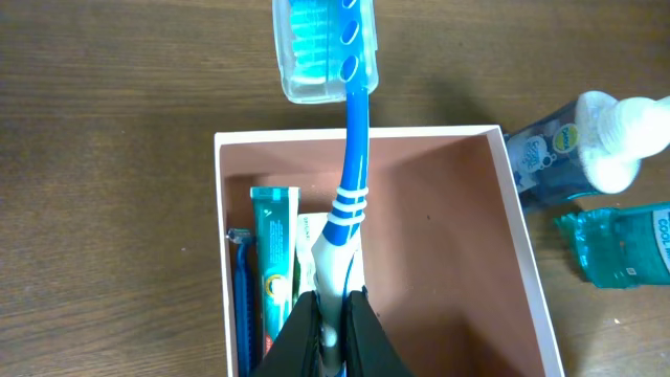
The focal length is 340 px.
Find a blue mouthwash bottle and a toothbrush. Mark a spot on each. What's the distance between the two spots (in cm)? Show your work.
Blue mouthwash bottle: at (618, 237), depth ≈ 30.7 cm
Toothbrush: at (327, 38), depth ≈ 8.4 cm
Gap across the image ≈ 27.2 cm
Depth gap = 30.7 - 8.4 = 22.3 cm
Straight-line distance = √(gap across the image² + depth gap²) = √(27.2² + 22.3²) = 35.2 cm
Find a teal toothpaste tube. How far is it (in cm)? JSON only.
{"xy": [275, 199], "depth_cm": 24.7}
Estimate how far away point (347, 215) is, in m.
0.087
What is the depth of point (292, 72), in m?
0.086
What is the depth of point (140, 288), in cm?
23.9
